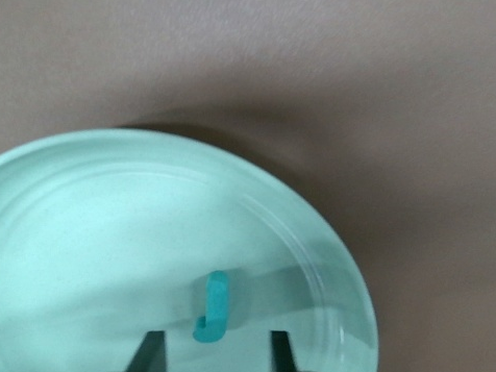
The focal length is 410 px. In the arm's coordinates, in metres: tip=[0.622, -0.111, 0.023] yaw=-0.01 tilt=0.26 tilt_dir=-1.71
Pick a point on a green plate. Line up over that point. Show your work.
Green plate: pixel (79, 243)
Where the gripper would land: (219, 329)
Offset right in the image ≈ -0.059 m
Offset up in the image ≈ 0.039 m
Image right, in the arm's axes = (cos(yaw), sin(yaw)) = (cos(-0.01), sin(-0.01)) = (1.000, -0.010)
Image up, in the arm's axes = (-sin(yaw), cos(yaw)) = (0.010, 1.000)
Move = offset right * image right + offset up * image up = -0.059 * (1.000, -0.010) + 0.039 * (0.010, 1.000) = (-0.059, 0.040) m
Target = tip + move = (0.622, -0.111) + (-0.059, 0.040) = (0.563, -0.071) m
Length of the move = sqrt((-0.059)^2 + 0.040^2) = 0.071 m
Lined up to begin with (within 0.02 m)? 0.071 >= 0.02, so no
